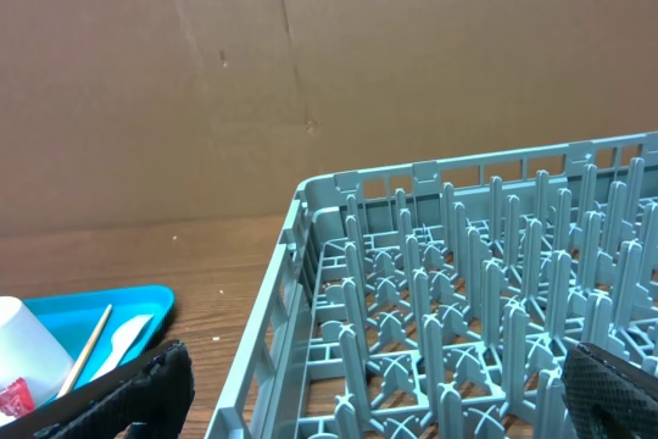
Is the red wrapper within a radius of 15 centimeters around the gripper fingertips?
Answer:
no
